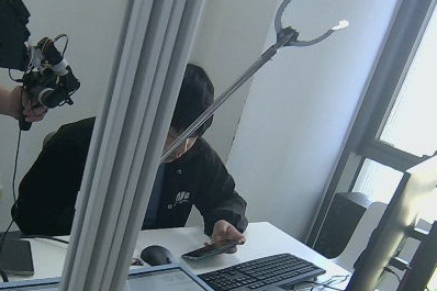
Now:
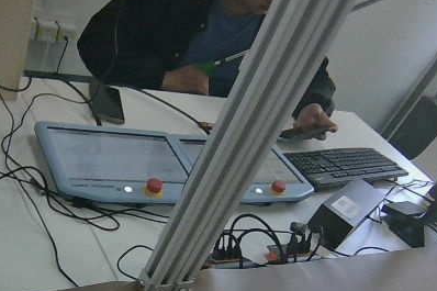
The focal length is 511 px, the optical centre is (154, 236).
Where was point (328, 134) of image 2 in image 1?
[239, 247]
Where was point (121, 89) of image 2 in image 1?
[32, 240]
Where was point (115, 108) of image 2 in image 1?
[25, 260]
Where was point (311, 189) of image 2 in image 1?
out of view
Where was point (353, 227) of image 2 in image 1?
out of view
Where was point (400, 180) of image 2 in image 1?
[319, 279]
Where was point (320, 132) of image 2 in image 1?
[230, 246]
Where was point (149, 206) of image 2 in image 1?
out of view
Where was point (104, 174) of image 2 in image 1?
out of view
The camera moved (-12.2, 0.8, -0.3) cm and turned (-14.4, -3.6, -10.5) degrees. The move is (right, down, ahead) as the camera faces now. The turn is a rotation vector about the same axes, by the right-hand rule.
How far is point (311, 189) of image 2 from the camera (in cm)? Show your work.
In image 1: out of view, so can't triangulate
Depth ~ 115.9 cm
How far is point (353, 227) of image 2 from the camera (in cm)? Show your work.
In image 1: out of view, so can't triangulate
Depth ~ 104.1 cm
